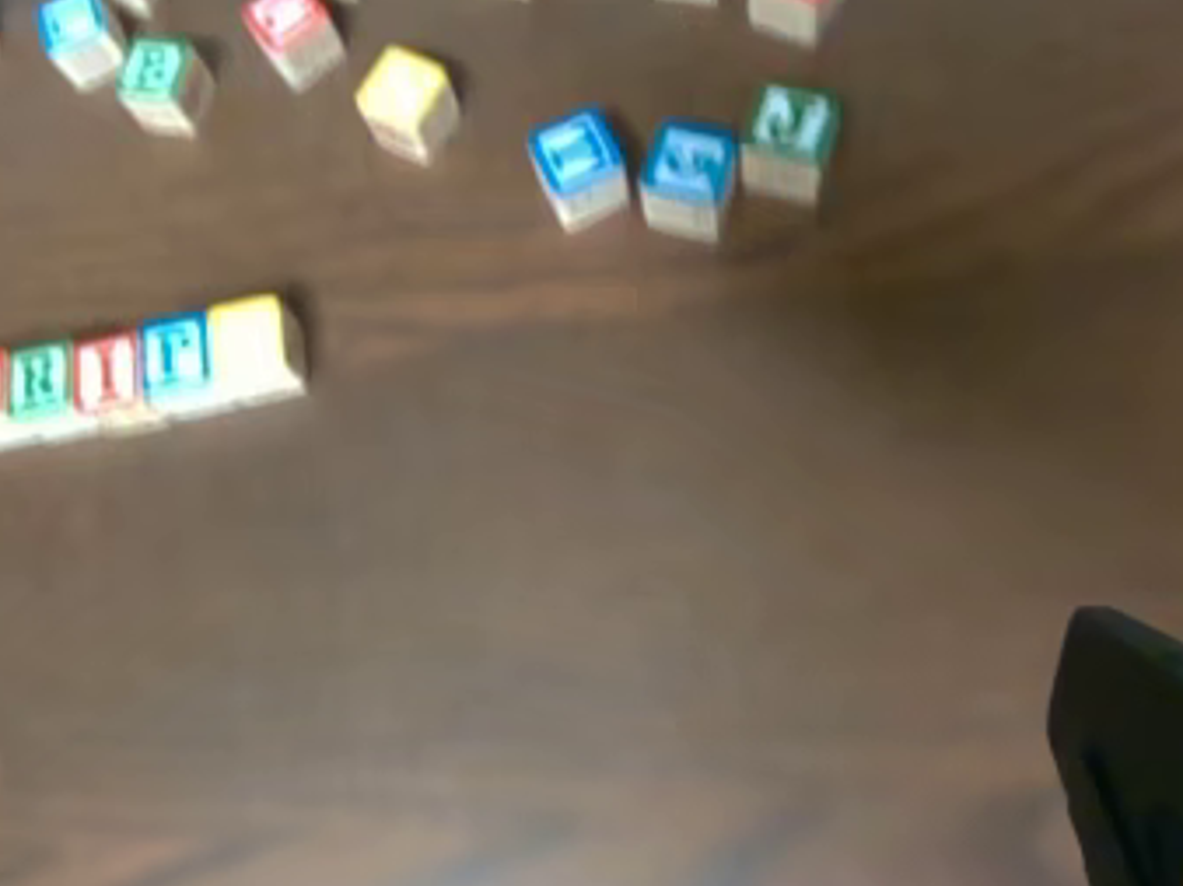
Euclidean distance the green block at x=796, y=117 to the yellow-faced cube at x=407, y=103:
15.5 cm
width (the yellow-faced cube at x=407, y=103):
4.2 cm
